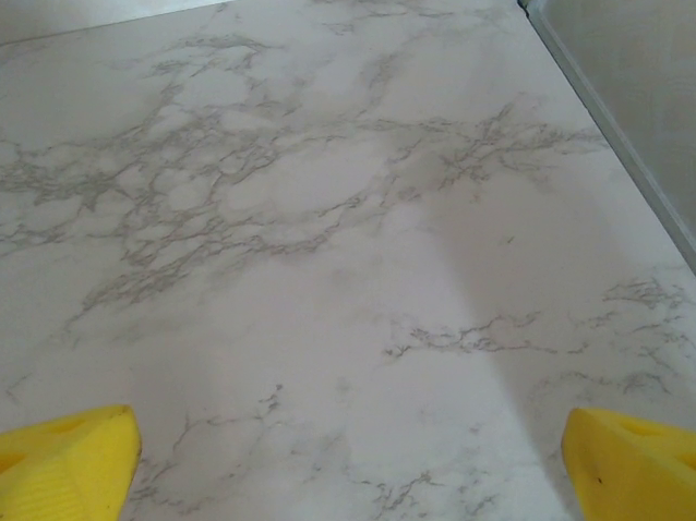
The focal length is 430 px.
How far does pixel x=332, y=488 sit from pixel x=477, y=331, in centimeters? Somewhere around 12.0 centimeters.
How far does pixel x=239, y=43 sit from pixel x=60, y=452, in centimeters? Somewhere around 36.6 centimeters.
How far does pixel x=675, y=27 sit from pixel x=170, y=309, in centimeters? Somewhere around 39.0 centimeters.
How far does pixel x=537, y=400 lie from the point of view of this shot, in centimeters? 23.9 centimeters or so.
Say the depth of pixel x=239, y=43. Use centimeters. I'd say 36.3 centimeters.
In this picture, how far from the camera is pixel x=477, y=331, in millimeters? Its depth is about 256 millimeters.
